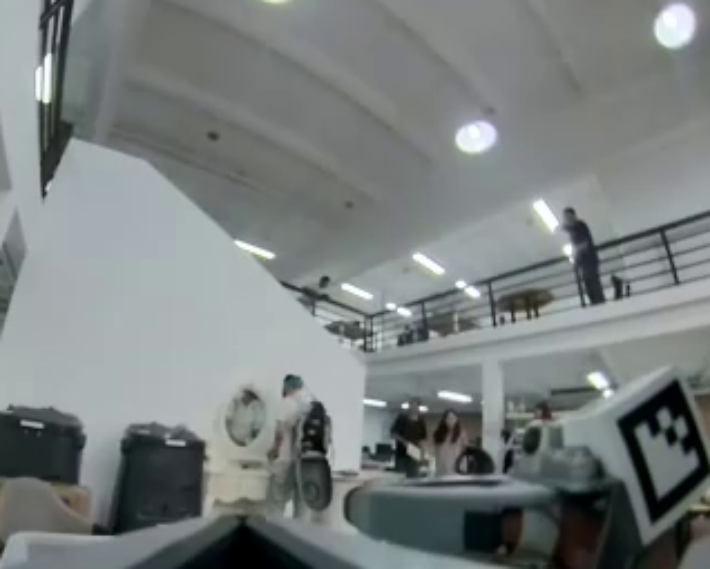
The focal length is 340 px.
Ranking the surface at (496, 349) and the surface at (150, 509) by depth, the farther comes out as the surface at (496, 349).
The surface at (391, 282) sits 10.46 m from the camera.
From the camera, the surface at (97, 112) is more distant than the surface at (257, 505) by 1.35 m.
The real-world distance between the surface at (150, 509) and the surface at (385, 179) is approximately 7.26 m.
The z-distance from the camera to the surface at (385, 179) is 7.51 m.
